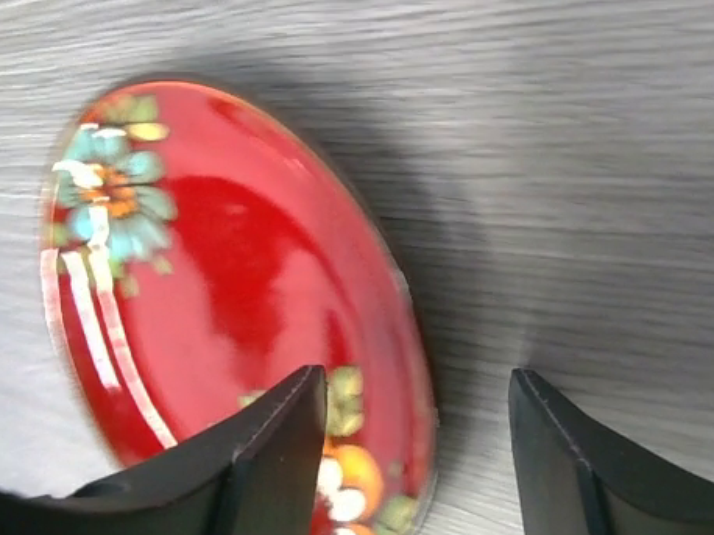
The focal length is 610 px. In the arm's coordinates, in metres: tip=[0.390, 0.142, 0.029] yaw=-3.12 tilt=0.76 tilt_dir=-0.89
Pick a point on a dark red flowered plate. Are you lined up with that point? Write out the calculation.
Dark red flowered plate: at (223, 279)
Where the gripper would land, going straight down: (416, 380)
Error right in the picture ≈ -0.068 m
Error up in the picture ≈ 0.015 m
Picture right, in the arm's axes = (cos(yaw), sin(yaw)) = (cos(-3.12), sin(-3.12)) = (-1.000, -0.022)
Picture up, in the arm's axes = (-sin(yaw), cos(yaw)) = (0.022, -1.000)
Move = error right × picture right + error up × picture up = -0.068 × (-1.000, -0.022) + 0.015 × (0.022, -1.000) = (0.068, -0.014) m
Goal = tip + move = (0.390, 0.142) + (0.068, -0.014) = (0.458, 0.128) m
Length of the move = √(0.068² + (-0.014)²) = 0.069 m
Lined up (within 0.02 m)? 0.069 ≥ 0.02, so no
